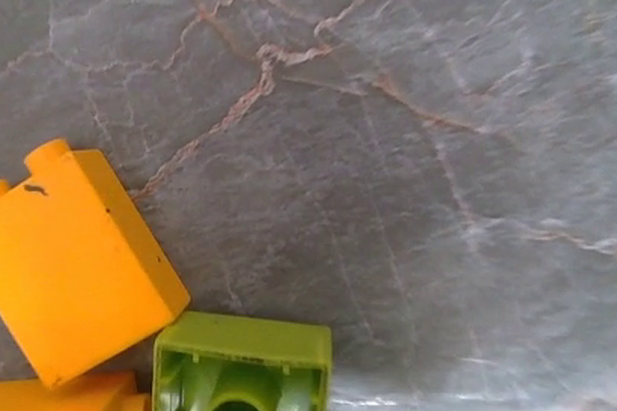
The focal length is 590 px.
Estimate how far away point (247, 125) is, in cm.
12.1
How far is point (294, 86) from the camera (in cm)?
11.8
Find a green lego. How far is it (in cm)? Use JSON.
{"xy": [240, 398], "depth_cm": 10.5}
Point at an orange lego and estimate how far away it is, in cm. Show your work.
Location: (62, 253)
Endpoints: (20, 185), (122, 349)
Size in the image = √((122 − 20)² + (349 − 185)²) = 193 px
Physical size ≈ 3.7 cm
Depth = focal length × physical size / size in the image = 590 × 3.7 / 193 = 11.3 cm
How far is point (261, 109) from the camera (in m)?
0.120
